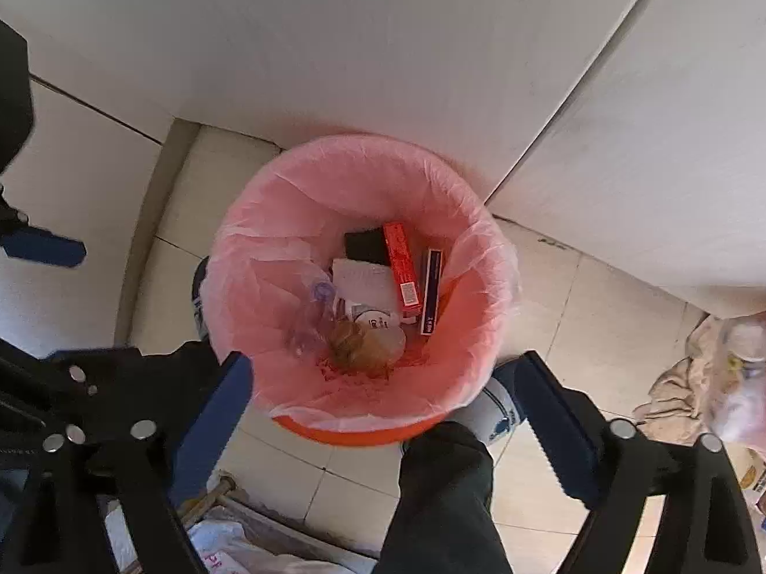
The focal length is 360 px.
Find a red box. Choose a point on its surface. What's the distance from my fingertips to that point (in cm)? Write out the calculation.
Where the fingertips would meet: at (383, 360), depth: about 12.9 cm
Red box: at (399, 250), depth: about 46.3 cm
Ahead = object depth - fingertip depth = 46.3 - 12.9 = 33.4 cm
Right of the fingertips: about 2.3 cm
Down from the fingertips: about -5.1 cm
Total distance = sqrt(ahead^2 + right^2 + down^2) = sqrt(33.4^2 + 2.3^2 + (-5.1)^2) = 33.9 cm
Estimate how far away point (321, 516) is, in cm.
51.9
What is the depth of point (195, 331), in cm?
57.8
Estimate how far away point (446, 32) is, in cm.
14.9
